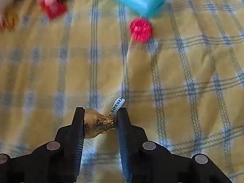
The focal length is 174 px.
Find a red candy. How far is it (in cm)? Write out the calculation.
Pixel: (140, 30)
Edges: (138, 17), (144, 43)
Span in pixels = √((144 − 138)² + (43 − 17)²) = 27 px
Physical span ≈ 2.5 cm
Depth = focal length × physical span ÷ span in pixels = 174 × 2.5 ÷ 27 = 16.1 cm
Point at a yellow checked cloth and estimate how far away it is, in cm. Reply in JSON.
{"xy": [199, 84], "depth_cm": 13.5}
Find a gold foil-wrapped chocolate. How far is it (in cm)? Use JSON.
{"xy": [97, 122], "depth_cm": 12.0}
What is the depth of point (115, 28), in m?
0.173
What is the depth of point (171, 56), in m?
0.151
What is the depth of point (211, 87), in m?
0.131
